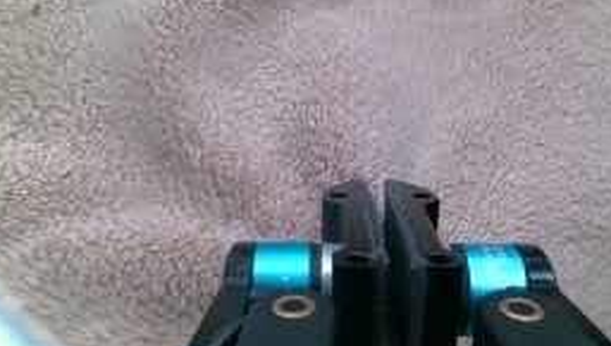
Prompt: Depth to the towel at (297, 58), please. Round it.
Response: Roughly 7 inches.

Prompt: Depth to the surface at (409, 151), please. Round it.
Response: Roughly 6 inches.

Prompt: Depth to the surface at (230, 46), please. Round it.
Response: Roughly 7 inches.

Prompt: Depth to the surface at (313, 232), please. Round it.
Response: Roughly 5 inches.

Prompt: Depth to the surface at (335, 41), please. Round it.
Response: Roughly 7 inches.

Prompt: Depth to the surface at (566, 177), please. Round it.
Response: Roughly 6 inches.

